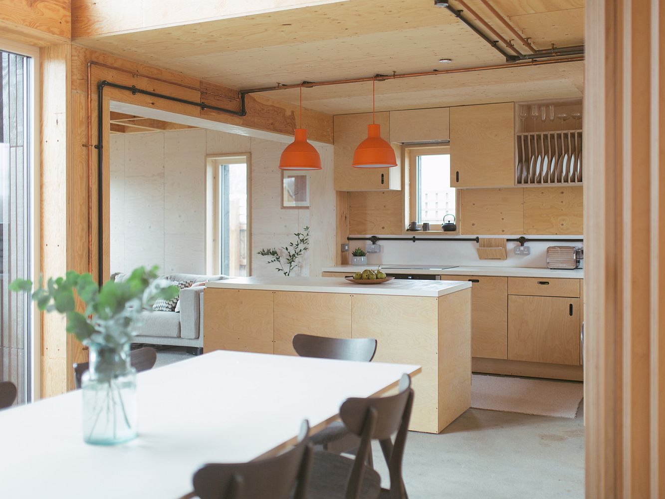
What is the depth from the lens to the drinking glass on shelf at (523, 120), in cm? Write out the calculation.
Opposite edges: (523, 104), (523, 132)
Physical size across the line of sight ≈ 26.5 cm
Apparent size = 132 − 104 = 28 px
Focal length ≈ 700 px
Depth = focal length × physical size / apparent size = 700 × 26.5 / 28 = 662.5 cm
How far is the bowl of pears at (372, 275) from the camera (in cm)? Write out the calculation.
Opposite edges: (345, 277), (393, 277)
Physical size across the line of sight ≈ 33.9 cm
Apparent size = 393 − 345 = 48 px
Depth = focal length × physical size / apparent size = 700 × 33.9 / 48 = 494.4 cm
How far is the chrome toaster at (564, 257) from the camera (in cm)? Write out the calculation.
Opposite edges: (546, 257), (583, 257)
Physical size across the line of sight ≈ 34.2 cm
Apparent size = 583 − 546 = 37 px
Depth = focal length × physical size / apparent size = 700 × 34.2 / 37 = 647.0 cm
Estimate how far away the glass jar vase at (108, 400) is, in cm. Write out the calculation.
Opposite edges: (107, 345), (110, 445)
Physical size across the line of sight ≈ 25.5 cm
Apparent size = √((110 − 107)² + (445 − 345)²) = 100 px
Depth = focal length × physical size / apparent size = 700 × 25.5 / 100 = 178.5 cm
